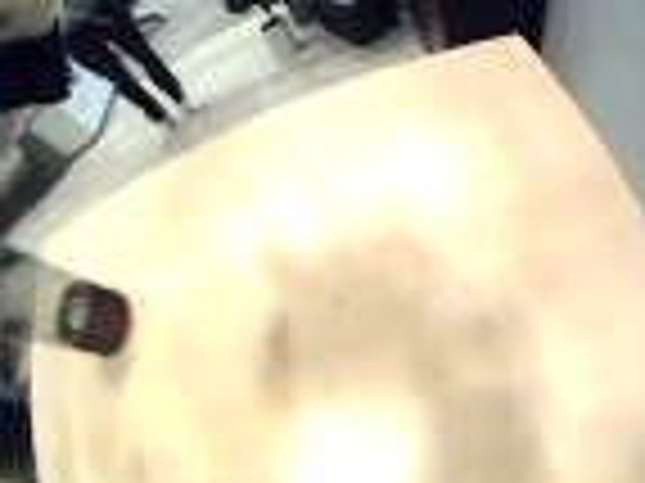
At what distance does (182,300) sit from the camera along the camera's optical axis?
20.56 inches

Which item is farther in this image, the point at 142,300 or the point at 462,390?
the point at 142,300

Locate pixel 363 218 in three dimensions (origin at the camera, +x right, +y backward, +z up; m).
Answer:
(0.053, -0.452, 0.031)

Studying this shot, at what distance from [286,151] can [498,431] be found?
19.69 inches

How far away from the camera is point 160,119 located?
206.8cm

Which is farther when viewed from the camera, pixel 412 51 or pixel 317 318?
pixel 412 51

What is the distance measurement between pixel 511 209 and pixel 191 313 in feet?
1.564

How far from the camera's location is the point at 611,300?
28.8 cm

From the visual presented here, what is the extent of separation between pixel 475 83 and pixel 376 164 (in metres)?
0.214

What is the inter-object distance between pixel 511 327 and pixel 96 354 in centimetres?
63.5

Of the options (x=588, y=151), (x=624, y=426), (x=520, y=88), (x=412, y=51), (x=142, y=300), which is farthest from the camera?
(x=412, y=51)

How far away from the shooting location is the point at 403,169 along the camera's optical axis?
45.9 cm

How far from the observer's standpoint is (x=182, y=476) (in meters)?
0.412

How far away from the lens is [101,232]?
69.4cm

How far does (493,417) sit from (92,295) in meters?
0.593

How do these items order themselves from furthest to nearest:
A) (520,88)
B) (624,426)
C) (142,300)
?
1. (142,300)
2. (520,88)
3. (624,426)

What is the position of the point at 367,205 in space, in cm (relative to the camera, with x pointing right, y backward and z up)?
(6.0, -45.7, 5.0)

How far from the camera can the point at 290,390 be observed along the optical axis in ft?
1.311

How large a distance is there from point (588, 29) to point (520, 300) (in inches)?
41.77

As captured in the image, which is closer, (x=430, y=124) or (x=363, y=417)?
(x=363, y=417)

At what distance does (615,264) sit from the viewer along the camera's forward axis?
300 mm

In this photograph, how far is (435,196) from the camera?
0.424m

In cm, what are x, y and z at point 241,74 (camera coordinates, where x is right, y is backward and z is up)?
(-54.7, -206.4, 105.4)
